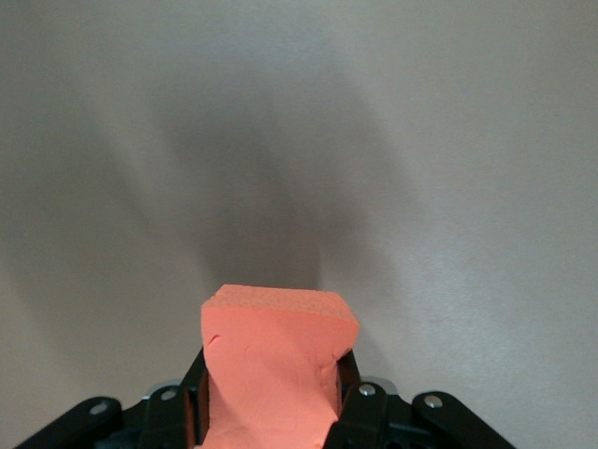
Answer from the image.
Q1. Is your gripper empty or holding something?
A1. Holding something

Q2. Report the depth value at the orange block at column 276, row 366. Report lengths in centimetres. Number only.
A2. 13.5

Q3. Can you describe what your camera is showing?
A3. A black gripper holds an orange-pink block with worn edges in front of a plain grey surface with soft shadows on it.

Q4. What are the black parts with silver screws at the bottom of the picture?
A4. Your gripper's fingers

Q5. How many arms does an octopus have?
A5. An octopus has eight arms.

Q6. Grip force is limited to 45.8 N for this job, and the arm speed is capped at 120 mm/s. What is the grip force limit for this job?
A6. 45.8 N

